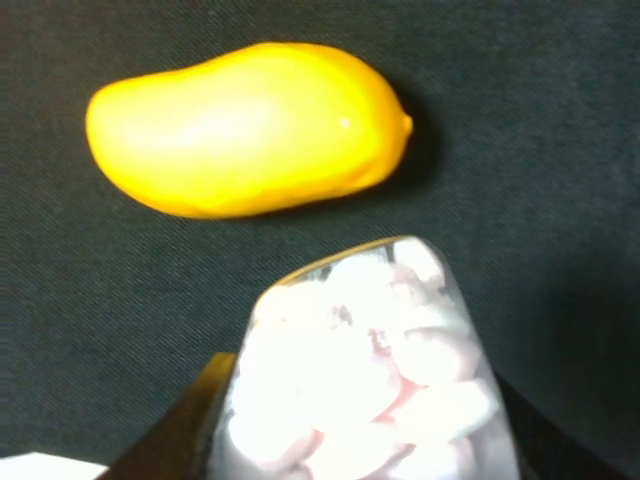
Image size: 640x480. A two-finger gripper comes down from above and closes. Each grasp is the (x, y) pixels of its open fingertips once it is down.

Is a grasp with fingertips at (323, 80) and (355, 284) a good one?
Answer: No

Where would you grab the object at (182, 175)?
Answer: [[226, 24], [277, 232]]

